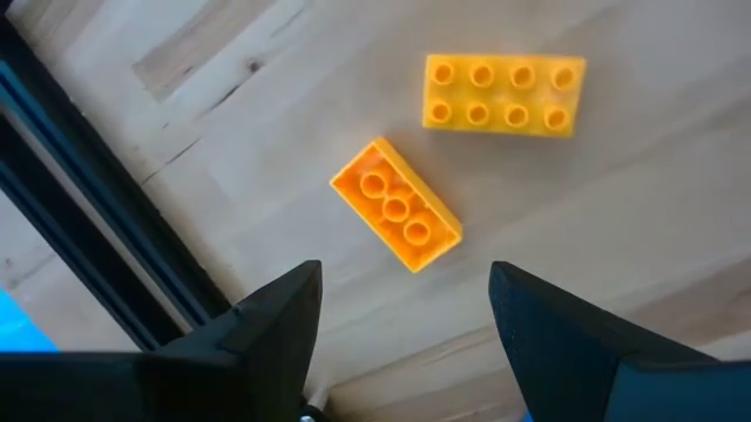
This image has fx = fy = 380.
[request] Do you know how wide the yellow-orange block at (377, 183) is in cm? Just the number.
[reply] 3.5
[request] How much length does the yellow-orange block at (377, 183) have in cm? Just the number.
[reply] 6.4
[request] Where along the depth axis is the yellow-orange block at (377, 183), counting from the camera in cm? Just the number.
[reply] 19.1
